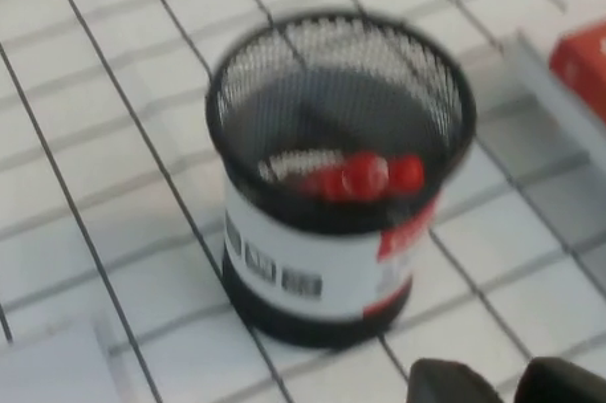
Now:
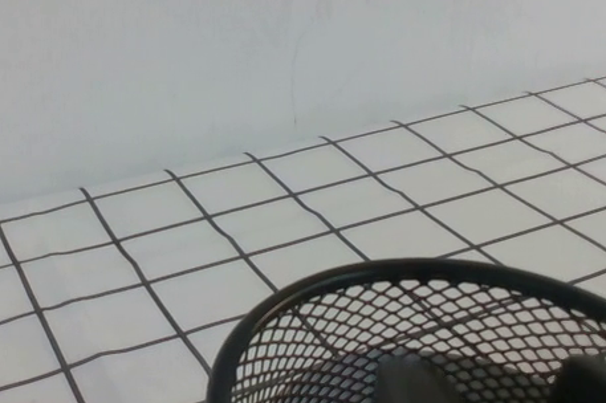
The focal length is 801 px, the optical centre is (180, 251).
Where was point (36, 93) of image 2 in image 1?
out of view
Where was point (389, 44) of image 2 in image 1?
out of view
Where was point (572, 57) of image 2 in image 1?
out of view
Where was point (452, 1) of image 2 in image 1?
out of view
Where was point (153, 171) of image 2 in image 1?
out of view
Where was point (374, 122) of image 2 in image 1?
out of view
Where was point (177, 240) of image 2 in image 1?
out of view
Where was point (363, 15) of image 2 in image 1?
out of view
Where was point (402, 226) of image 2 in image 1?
out of view
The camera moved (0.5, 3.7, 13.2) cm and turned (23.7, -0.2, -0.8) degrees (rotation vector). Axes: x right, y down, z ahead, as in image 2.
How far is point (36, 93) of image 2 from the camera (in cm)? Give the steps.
In image 1: out of view, so can't triangulate
Depth by eye ≈ 40.2 cm
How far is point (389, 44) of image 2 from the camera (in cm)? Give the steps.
In image 1: out of view, so can't triangulate
Depth by eye ≈ 46.1 cm
